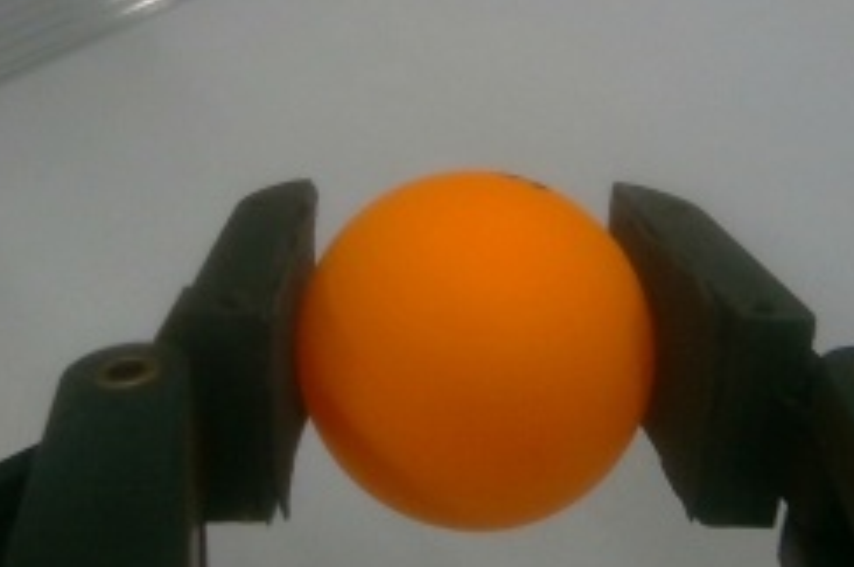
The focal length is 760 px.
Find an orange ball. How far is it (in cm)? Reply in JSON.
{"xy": [477, 348], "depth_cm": 6.9}
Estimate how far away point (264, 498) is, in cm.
7.1
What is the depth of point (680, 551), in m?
0.17
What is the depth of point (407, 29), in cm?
29.4
